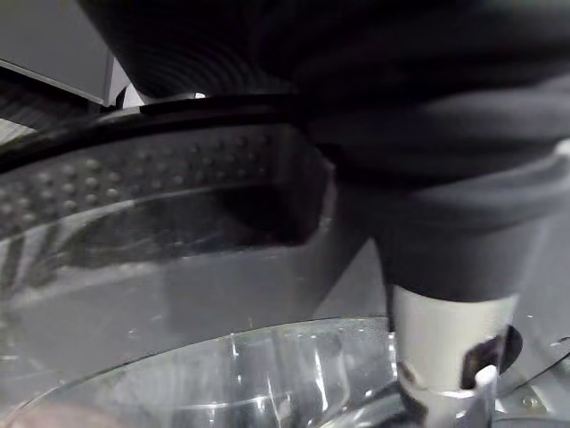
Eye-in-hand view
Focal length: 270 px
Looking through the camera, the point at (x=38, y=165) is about 8.9 cm away.
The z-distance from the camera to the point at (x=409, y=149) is 4.9 cm.
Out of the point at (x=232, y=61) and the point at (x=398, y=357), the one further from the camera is the point at (x=232, y=61).
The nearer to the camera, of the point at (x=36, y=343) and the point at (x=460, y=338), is the point at (x=460, y=338).
